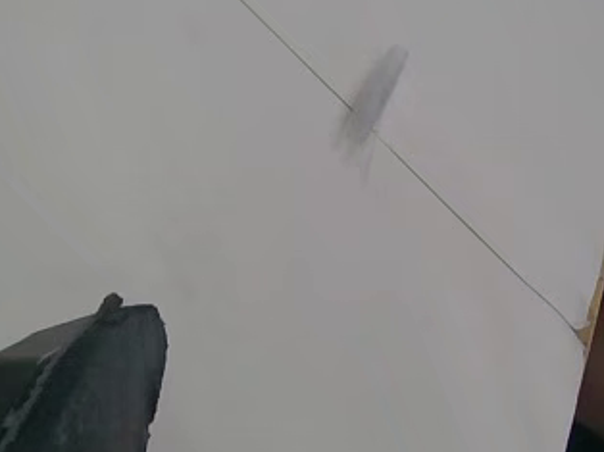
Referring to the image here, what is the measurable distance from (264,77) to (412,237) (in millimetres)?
74

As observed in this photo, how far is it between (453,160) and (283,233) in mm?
100

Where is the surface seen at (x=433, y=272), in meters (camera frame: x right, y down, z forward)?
(0.046, 0.016, 0.260)

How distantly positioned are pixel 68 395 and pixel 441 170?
0.232 m

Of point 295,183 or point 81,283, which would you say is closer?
point 81,283

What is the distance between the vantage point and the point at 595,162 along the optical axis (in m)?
0.369

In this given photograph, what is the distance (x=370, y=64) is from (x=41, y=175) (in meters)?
0.146

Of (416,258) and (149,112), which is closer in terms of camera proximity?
(149,112)

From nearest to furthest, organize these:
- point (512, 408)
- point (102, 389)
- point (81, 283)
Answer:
point (102, 389), point (81, 283), point (512, 408)

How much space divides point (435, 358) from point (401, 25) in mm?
147

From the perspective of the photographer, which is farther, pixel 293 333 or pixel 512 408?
pixel 512 408

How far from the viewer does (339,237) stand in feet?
0.785

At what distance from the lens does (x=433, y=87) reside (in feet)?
1.019

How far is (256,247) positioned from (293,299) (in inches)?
0.71

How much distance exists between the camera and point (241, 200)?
0.725 feet

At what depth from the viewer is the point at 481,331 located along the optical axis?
261mm

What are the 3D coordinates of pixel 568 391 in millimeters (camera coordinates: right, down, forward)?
(102, 63, 278)

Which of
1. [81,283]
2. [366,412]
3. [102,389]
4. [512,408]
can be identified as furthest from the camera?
[512,408]

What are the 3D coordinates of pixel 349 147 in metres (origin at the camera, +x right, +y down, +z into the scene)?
(0.016, -0.027, 0.262)

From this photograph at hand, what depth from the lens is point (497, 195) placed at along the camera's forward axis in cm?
30.5

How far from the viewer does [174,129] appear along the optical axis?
21.9 cm

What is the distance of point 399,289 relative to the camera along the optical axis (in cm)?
24.5

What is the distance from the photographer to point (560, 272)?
309 mm
